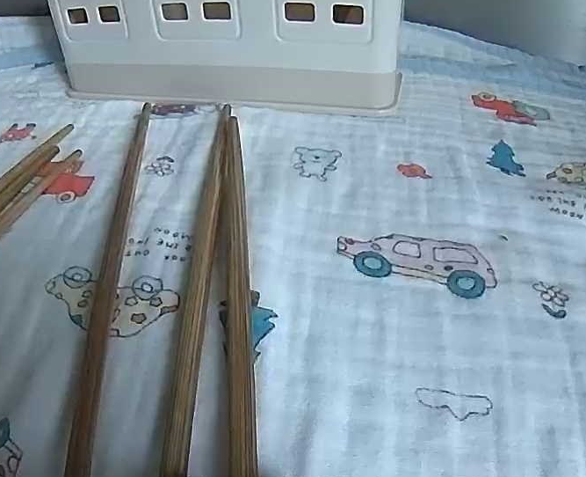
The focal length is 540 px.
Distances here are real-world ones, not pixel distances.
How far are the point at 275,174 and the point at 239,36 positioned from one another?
0.265ft

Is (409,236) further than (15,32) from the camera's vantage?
No

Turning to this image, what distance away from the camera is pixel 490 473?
12.4 centimetres

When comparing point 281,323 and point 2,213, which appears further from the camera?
point 2,213

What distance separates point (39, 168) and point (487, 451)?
0.725 ft

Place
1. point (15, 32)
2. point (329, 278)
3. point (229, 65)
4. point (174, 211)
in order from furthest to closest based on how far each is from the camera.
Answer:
point (15, 32) > point (229, 65) > point (174, 211) > point (329, 278)

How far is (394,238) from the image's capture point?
19.4cm

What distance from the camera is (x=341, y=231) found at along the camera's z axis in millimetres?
197

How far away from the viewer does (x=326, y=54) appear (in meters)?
0.25

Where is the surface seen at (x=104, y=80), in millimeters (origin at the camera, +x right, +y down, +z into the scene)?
(-103, -94, 288)

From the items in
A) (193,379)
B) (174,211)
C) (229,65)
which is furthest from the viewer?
(229,65)

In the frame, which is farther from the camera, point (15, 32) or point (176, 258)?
point (15, 32)

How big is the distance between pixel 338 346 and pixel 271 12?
0.541 feet

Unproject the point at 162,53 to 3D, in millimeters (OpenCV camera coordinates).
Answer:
(-65, -99, 267)

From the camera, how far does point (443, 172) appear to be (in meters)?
0.23

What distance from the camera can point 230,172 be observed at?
219 millimetres

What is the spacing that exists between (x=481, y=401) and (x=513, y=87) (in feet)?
0.76

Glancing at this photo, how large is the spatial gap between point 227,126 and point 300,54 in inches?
2.02

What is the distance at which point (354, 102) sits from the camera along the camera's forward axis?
0.873ft

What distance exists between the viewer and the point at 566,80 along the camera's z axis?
32.6 centimetres

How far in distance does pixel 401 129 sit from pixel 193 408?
173 mm

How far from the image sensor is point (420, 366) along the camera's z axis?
0.15 meters

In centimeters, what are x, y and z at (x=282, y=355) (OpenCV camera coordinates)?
(-0.3, 3.3, 15.3)
